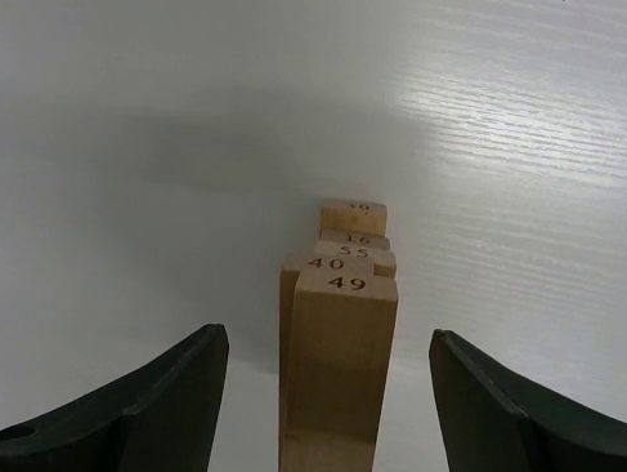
**How far is the spot at pixel (x=604, y=245) located from the tower @ (x=339, y=386)? Give it in cm.**
Roughly 13.4 cm in a straight line.

**How do the spot at pixel (x=522, y=136) and the tower @ (x=339, y=386) compare, which is closer to the camera?**
The tower @ (x=339, y=386), it seems.

**Could you estimate how far the spot at pixel (x=604, y=245) is from the camera? Give it in cm.**
That's 19.3 cm.

**At what distance from the camera does the spot at pixel (x=470, y=214) appear? Give it in cm.**
Approximately 19.4 cm.

**Does the camera see the spot at pixel (x=515, y=186) at a greater distance than the spot at pixel (x=586, y=448)?**
yes

**Please report the distance between the lens and the spot at pixel (x=282, y=48). Give it in cm.**
About 18.3 cm.

**Depth to the spot at pixel (x=14, y=209), please. Give it in cm.**
Close to 20.9 cm.

**Straight-line distance, the spot at pixel (x=586, y=448) to the spot at pixel (x=470, y=214)? Give it in cm.**
approx 14.2 cm

